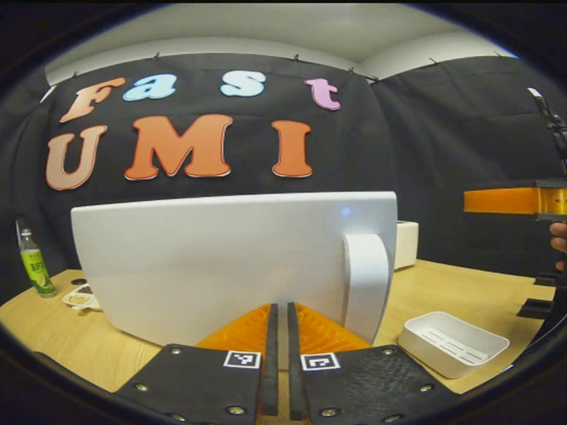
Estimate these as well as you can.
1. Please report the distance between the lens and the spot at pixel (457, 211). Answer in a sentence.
The camera is 75.1 cm from the spot at pixel (457, 211).
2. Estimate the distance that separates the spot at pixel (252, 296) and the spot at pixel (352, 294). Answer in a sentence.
It's about 7.2 cm.
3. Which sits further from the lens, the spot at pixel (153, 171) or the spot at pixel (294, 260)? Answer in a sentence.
The spot at pixel (153, 171) is the farther one.
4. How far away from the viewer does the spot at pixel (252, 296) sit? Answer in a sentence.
I'd estimate 14.9 cm.
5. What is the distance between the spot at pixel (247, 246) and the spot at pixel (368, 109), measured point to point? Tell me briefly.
135.9 cm
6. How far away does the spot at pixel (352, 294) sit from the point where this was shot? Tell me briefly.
12.5 cm from the camera.
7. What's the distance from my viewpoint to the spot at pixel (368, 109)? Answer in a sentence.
It's 114.6 cm away.
